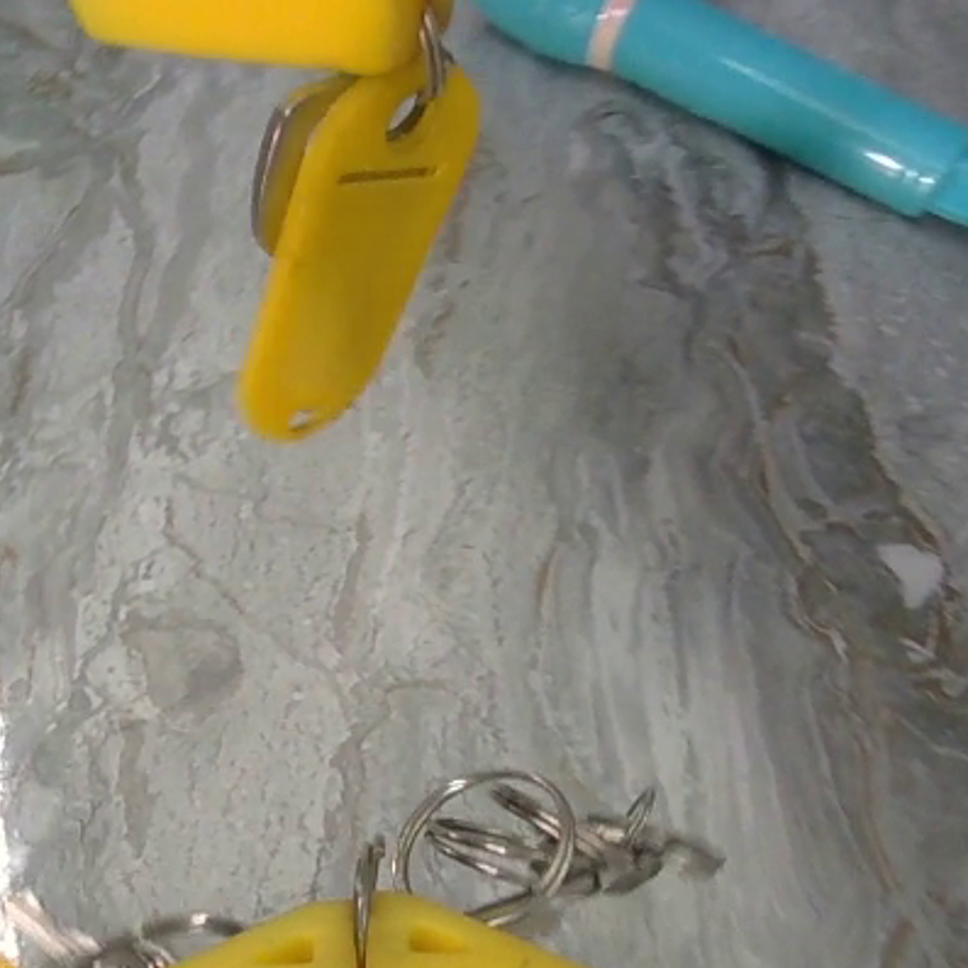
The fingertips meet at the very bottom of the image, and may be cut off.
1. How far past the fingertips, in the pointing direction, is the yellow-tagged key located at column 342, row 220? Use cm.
3.4
